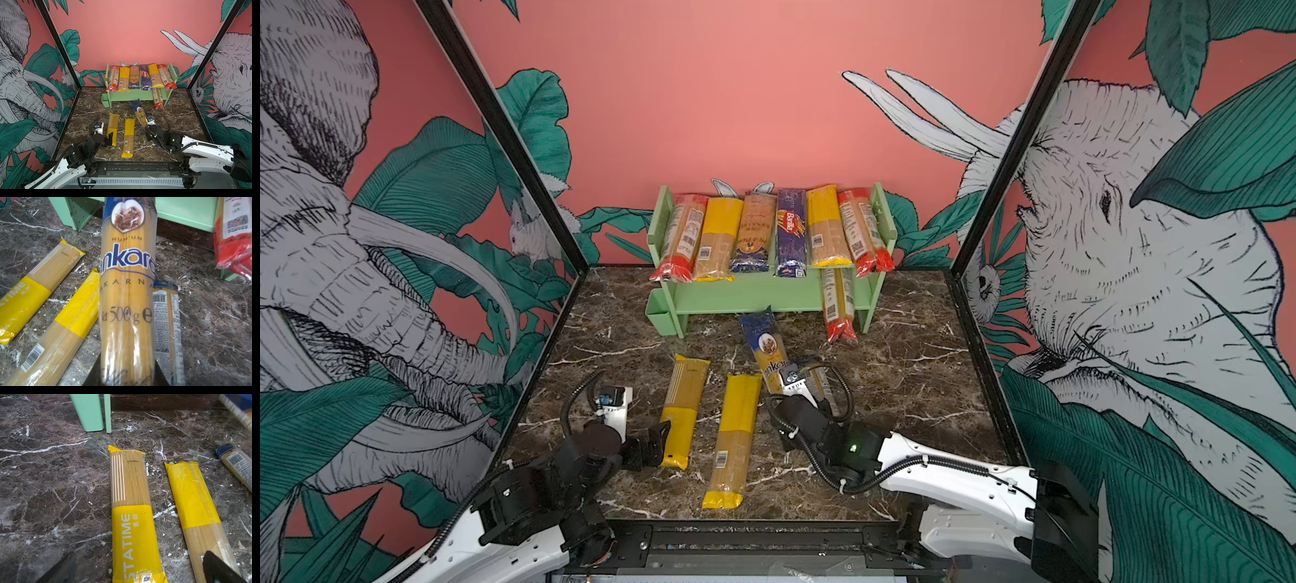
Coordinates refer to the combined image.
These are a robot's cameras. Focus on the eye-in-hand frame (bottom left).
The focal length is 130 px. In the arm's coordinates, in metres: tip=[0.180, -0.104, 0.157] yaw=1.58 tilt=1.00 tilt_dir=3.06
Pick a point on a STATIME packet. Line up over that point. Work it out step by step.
STATIME packet: at (131, 522)
Spot straight below the gripper: (126, 562)
Gap right in the picture ≈ 0.008 m
Gap up in the picture ≈ 0.057 m
Picture right, in the arm's axes = (cos(yaw), sin(yaw)) = (cos(1.58), sin(1.58)) = (-0.009, 1.000)
Picture up, in the arm's axes = (-sin(yaw), cos(yaw)) = (-1.000, -0.009)
Move = gap right · picture right + gap up · picture up = 0.008 · (-0.009, 1.000) + 0.057 · (-1.000, -0.009) = (-0.057, 0.007) m
Goal = tip + move = (0.180, -0.104) + (-0.057, 0.007) = (0.123, -0.097) m
Length of the move = √((-0.057)² + 0.007²) = 0.057 m
Lined up before the move (within 0.02 m)? 0.057 ≥ 0.02, so no
